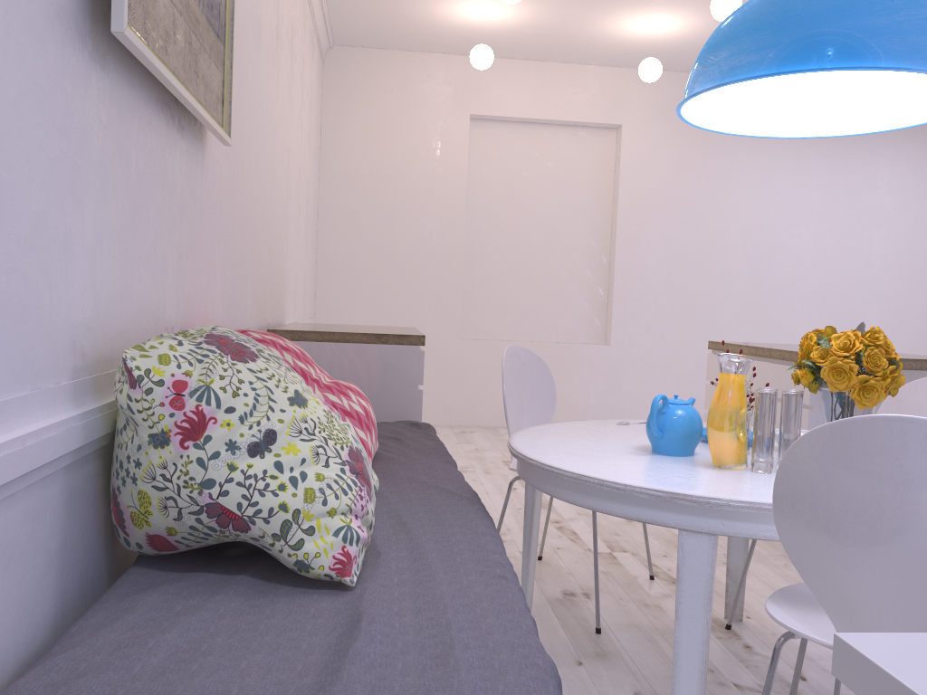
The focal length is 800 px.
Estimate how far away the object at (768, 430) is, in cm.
184.1
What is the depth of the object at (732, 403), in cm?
185.3
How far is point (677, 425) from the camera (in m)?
1.94
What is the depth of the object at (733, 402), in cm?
205.5
